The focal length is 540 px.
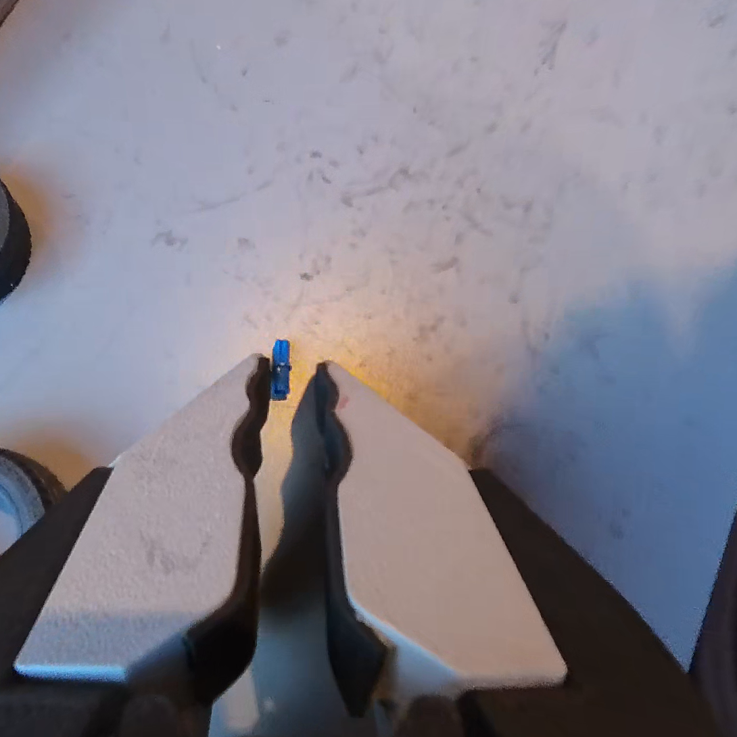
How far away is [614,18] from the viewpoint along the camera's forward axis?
0.723 ft

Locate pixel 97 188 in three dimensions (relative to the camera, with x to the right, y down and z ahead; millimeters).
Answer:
(-82, -53, 156)

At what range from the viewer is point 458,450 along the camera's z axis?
16.0cm

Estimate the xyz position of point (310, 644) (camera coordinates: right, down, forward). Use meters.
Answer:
(-0.017, 0.072, 0.135)

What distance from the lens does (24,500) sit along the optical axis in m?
0.11

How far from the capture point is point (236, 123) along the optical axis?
0.17m

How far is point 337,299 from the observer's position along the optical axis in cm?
16.5

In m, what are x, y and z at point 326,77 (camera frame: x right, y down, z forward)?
(-0.016, -0.093, 0.186)

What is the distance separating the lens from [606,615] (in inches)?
2.88

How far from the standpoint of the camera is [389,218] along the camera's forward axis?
0.578ft

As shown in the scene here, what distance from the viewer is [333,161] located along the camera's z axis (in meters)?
0.18

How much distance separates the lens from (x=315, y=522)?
14.4 cm

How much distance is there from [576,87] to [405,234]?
86mm
